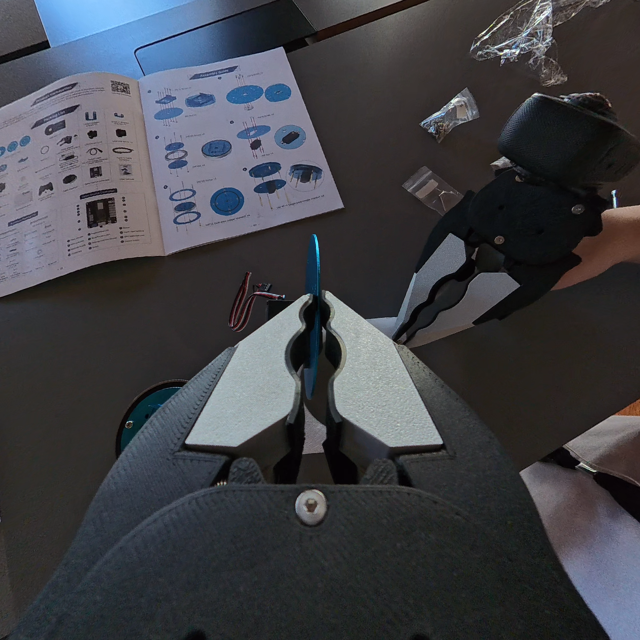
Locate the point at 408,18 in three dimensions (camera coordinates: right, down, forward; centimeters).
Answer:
(13.2, -45.0, 40.0)

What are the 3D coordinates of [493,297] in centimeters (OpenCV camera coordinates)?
(12.8, -1.6, 19.8)

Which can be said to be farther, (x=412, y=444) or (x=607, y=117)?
(x=607, y=117)

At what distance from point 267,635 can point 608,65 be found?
63.9cm

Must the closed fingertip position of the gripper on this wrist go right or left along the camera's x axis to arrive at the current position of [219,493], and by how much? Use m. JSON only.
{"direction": "left", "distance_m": 0.019}

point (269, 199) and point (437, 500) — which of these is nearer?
point (437, 500)

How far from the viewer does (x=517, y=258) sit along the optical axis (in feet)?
0.611

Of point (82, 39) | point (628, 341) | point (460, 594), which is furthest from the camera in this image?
point (82, 39)

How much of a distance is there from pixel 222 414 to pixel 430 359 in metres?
0.234

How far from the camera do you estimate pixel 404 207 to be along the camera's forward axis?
1.022 ft

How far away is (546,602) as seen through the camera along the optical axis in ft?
0.132

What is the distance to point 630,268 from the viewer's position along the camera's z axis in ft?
0.932

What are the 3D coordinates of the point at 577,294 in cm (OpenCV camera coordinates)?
(26.6, -2.6, 27.8)

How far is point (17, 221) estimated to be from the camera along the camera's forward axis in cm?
30.8

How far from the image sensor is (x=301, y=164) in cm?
33.1

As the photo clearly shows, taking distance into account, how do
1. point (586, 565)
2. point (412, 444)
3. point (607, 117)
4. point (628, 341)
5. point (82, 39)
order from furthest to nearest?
point (82, 39) → point (628, 341) → point (586, 565) → point (607, 117) → point (412, 444)

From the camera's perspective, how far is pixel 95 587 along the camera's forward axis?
41mm

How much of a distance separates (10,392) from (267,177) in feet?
1.136

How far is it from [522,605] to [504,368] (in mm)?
265

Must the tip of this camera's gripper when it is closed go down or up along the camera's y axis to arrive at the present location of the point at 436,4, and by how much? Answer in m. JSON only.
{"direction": "up", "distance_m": 0.465}

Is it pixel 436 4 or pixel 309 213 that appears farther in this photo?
pixel 436 4

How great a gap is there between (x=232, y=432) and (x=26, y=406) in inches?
12.82

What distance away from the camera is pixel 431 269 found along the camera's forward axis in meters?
0.222

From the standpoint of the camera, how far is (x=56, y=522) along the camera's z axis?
23.0cm

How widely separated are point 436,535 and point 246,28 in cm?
60.4

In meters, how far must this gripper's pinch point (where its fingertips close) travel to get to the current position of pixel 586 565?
0.320

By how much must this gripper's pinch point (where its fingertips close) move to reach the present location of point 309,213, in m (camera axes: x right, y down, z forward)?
(-0.011, -0.109, 0.158)
